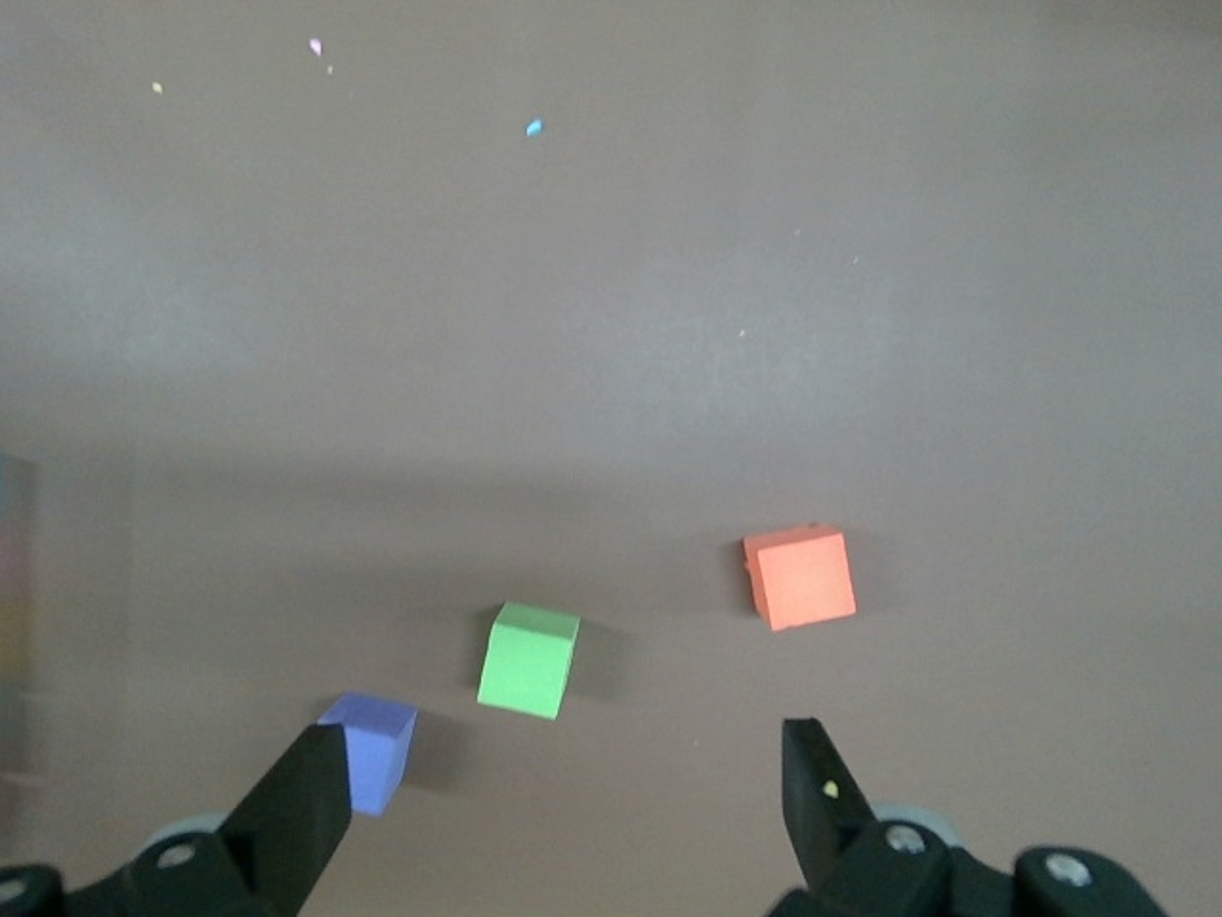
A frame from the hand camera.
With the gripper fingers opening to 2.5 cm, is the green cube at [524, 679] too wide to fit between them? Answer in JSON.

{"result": true}

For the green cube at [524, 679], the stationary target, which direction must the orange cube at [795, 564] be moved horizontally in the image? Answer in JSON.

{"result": "left"}

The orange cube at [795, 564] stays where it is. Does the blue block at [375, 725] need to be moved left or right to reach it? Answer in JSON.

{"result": "right"}

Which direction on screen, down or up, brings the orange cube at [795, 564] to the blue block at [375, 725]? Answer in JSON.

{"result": "down"}

